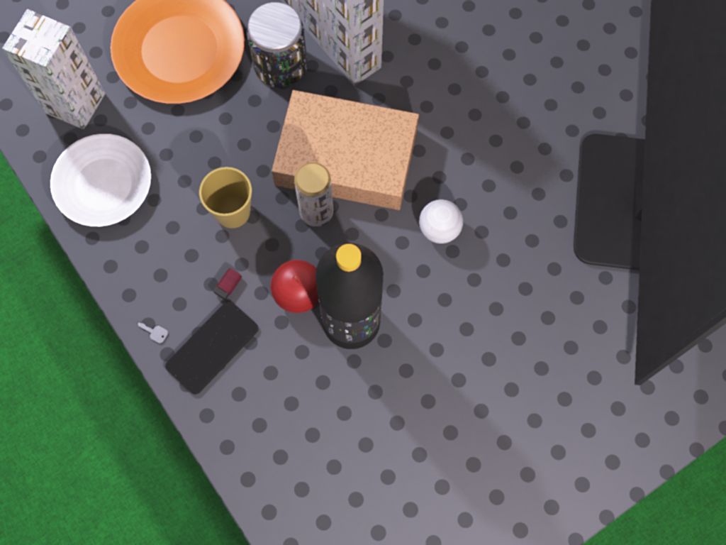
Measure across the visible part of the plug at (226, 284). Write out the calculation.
Real span ≈ 4.5 cm
Edges: (218, 296), (235, 272)
Span in the image = √((235 − 218)² + (296 − 272)²) = 29 px
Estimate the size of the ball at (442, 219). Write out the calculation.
Real span ≈ 6.5 cm
Edges: (425, 236), (456, 206)
Span in the image = √((456 − 425)² + (236 − 206)²) = 43 px
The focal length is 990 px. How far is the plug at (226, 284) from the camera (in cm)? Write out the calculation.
Distance from the camera = focal length × real span / span in the image = 990 × 4.5 / 29 = 153.6 cm
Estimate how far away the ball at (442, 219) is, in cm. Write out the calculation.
Distance from the camera = focal length × real span / span in the image = 990 × 6.5 / 43 = 149.7 cm
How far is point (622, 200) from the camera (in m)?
1.549
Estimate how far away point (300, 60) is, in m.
1.570
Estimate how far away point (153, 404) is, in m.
2.105
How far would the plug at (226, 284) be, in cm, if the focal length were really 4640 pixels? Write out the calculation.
Distance from the camera = focal length × real span / span in the image = 4640 × 4.5 / 29 = 720.0 cm
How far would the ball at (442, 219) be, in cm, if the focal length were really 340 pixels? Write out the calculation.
Distance from the camera = focal length × real span / span in the image = 340 × 6.5 / 43 = 51.4 cm
